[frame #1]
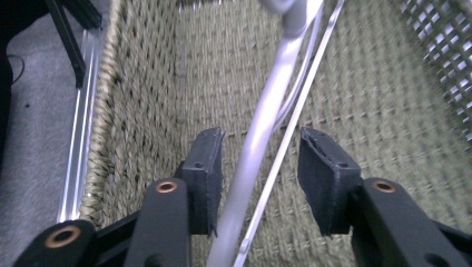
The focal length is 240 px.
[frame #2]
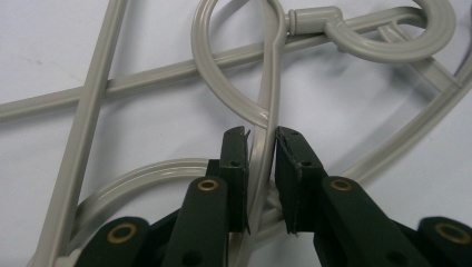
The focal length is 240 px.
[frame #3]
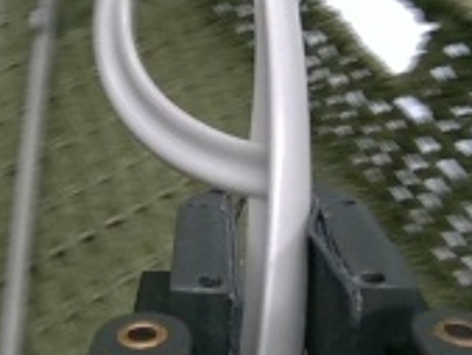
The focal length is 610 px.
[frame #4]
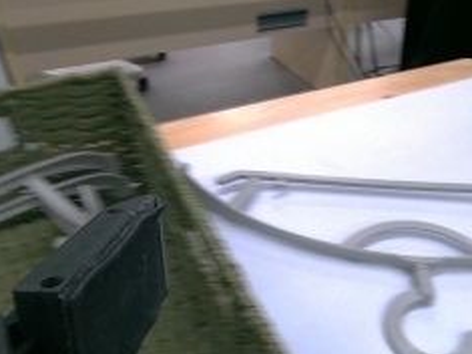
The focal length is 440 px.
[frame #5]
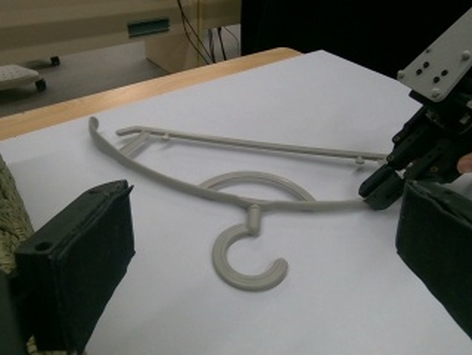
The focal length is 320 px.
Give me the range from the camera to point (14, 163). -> Roughly 337 mm from the viewpoint.
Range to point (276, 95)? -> I'd say 508 mm.
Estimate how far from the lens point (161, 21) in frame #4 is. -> Approximately 1429 mm.
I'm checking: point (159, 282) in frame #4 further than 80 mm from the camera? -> Yep
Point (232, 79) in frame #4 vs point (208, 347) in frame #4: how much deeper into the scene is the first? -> 1723 mm farther.
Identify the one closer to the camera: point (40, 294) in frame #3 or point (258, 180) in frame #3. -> It looks like point (258, 180) in frame #3 is nearer.
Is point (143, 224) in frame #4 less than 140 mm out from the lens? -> Yep
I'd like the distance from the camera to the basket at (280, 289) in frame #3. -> Estimated at 91 mm.
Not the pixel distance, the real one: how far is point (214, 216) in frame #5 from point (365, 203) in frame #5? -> About 156 mm, straight-line.
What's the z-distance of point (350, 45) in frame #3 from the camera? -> Approximately 228 mm.
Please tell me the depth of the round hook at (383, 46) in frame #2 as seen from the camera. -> Its depth is about 116 mm.
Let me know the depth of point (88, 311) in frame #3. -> 230 mm from the camera.
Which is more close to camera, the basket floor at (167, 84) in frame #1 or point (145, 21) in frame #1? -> I'd say point (145, 21) in frame #1.
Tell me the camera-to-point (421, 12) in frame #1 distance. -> I'd estimate 232 mm.
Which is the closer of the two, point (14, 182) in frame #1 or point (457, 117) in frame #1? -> Closer: point (457, 117) in frame #1
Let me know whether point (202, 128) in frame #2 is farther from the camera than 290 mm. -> Nope
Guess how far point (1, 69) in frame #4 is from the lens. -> About 1301 mm from the camera.
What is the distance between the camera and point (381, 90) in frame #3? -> About 223 mm.
